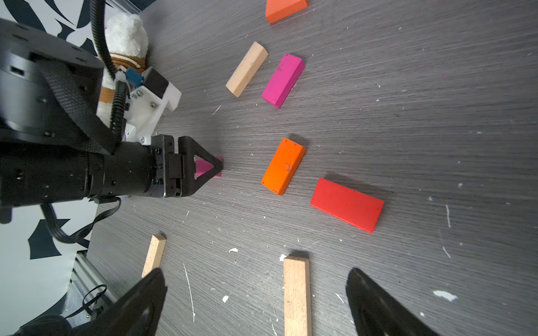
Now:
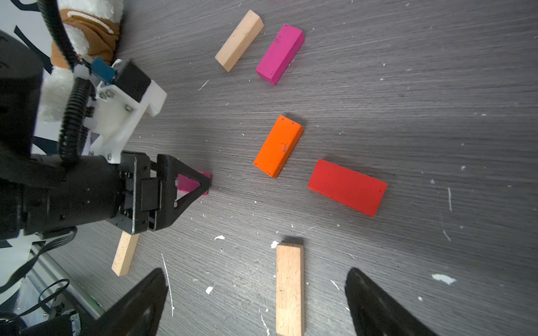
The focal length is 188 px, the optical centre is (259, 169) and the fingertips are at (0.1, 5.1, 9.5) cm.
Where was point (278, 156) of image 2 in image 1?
[283, 175]
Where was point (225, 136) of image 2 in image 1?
[236, 156]
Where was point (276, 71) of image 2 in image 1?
[280, 96]
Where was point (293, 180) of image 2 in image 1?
[298, 197]
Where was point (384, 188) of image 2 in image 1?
[381, 205]
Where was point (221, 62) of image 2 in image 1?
[231, 89]
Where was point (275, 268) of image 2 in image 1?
[283, 280]
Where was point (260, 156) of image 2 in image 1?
[267, 175]
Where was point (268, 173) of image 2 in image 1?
[274, 191]
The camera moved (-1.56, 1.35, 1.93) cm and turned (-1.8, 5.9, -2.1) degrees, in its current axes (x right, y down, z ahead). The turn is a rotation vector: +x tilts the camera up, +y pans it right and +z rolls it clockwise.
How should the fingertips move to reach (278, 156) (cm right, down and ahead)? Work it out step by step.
In image 1: (283, 175)
Lens distortion: small
Corrected for the turn = (283, 175) rotated by (1.8, -5.9, 2.1) degrees = (263, 170)
Parallax in x = 263 - 278 = -15 px
Pixels from centre = 263 - 259 = 4 px
Depth = (focal length * move right - pixels from centre * move ahead) / parallax = (188 * (-1.56) - 4 * 1.93) / (-15) = (-293.28 - 7.72) / (-15) = -301 / (-15) = 20.1 cm
Right of the camera: about 2.1 cm
Down from the camera: about -1.2 cm
Offset = (right, down, depth) - fingertips = (2.1, -1.2, 20.1) - (0.1, 5.1, 9.5) = (2.0, -6.3, 10.6) cm
Between the fingers? no
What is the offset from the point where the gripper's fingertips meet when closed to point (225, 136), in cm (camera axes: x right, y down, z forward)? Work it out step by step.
In image 1: (236, 156)
Lens distortion: small, but non-square pixels can throw off triangulation
Depth by eye: about 25.9 cm
Right of the camera: about -4.7 cm
Down from the camera: about -4.2 cm
Offset = (right, down, depth) - fingertips = (-4.7, -4.2, 25.9) - (0.1, 5.1, 9.5) = (-4.8, -9.3, 16.4) cm
Between the fingers? no
